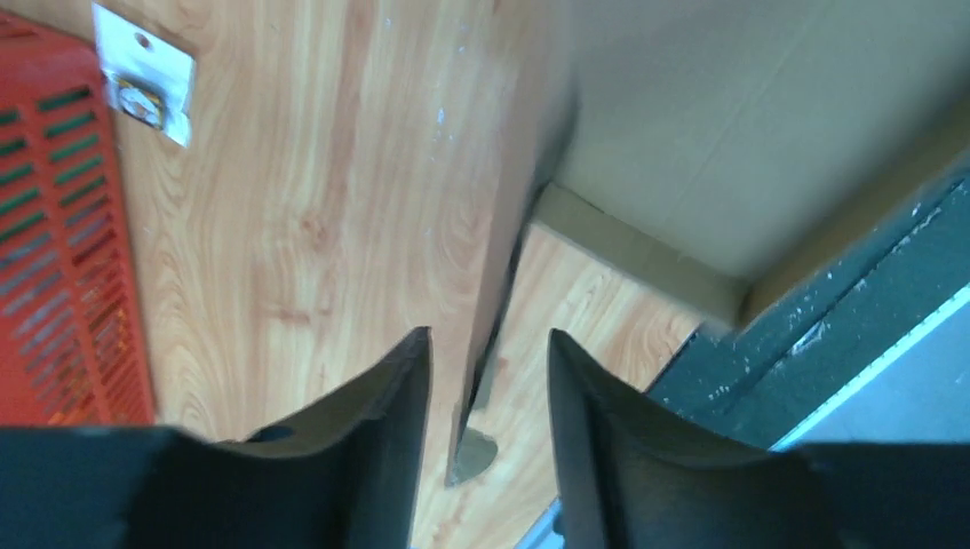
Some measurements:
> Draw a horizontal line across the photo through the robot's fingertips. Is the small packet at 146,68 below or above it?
Above
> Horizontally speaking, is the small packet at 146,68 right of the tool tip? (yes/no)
No
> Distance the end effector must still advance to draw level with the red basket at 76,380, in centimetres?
7.7 cm
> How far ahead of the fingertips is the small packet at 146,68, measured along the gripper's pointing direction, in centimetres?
18.9 cm
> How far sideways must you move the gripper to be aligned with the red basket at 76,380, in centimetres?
Left by 28.9 cm
